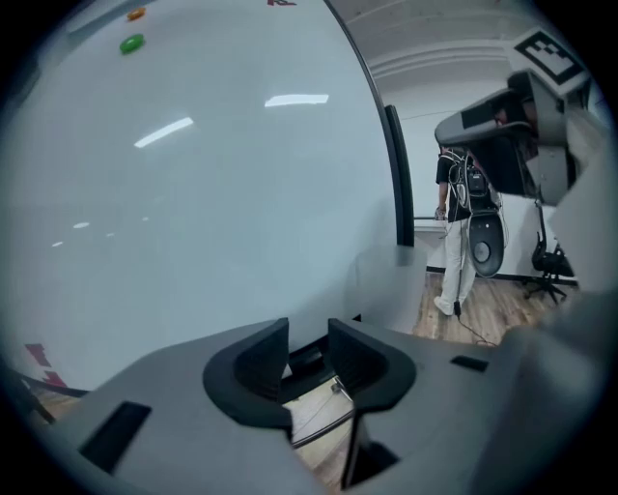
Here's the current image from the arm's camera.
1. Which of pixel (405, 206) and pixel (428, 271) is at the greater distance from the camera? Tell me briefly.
Pixel (428, 271), by depth.
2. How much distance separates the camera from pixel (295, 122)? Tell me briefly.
Around 12.0 cm.
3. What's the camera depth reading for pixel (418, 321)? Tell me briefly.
117.1 cm from the camera.
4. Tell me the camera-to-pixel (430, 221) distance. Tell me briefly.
Looks like 144.6 cm.
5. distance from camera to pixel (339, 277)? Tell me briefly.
17.0 cm or so.
